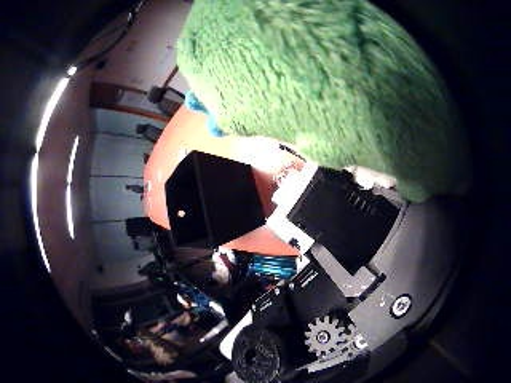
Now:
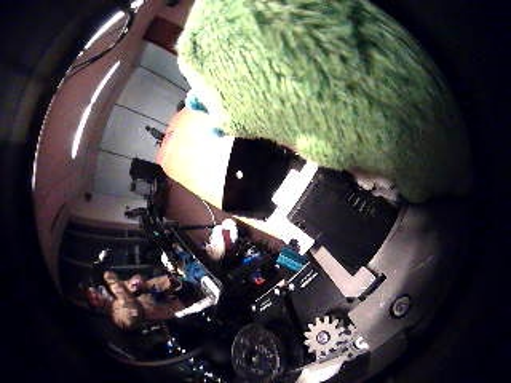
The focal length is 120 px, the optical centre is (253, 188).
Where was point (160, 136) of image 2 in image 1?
[140, 190]
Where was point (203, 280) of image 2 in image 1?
[210, 305]
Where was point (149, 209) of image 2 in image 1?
[159, 262]
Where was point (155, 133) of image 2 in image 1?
[135, 188]
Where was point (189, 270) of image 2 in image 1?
[198, 301]
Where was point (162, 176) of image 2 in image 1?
[157, 226]
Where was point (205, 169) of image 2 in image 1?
hidden
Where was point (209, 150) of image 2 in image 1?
hidden
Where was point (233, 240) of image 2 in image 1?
[233, 260]
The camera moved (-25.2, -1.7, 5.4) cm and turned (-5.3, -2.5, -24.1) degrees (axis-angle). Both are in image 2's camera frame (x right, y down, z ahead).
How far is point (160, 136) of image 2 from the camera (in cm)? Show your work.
In image 1: (140, 190)
Lens distortion: too large to triangulate
Depth by eye ≈ 367.5 cm
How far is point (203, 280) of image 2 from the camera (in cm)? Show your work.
In image 1: (210, 305)
Lens distortion: too large to triangulate
Depth by eye ≈ 62.9 cm
